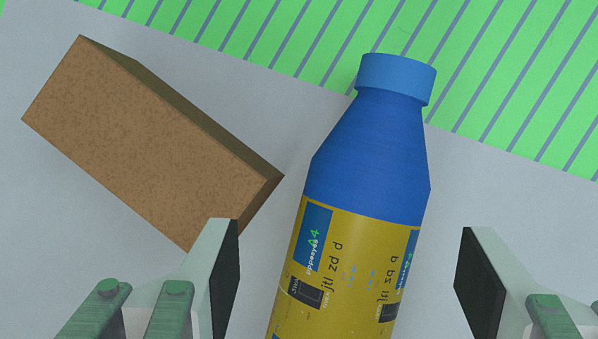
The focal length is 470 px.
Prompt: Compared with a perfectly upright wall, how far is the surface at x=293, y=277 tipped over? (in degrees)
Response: 39°

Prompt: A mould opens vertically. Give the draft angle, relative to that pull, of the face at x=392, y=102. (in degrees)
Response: 70°

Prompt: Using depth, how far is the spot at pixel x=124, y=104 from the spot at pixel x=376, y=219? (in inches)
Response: 4 in

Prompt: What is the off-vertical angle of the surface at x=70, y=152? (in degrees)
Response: 89°

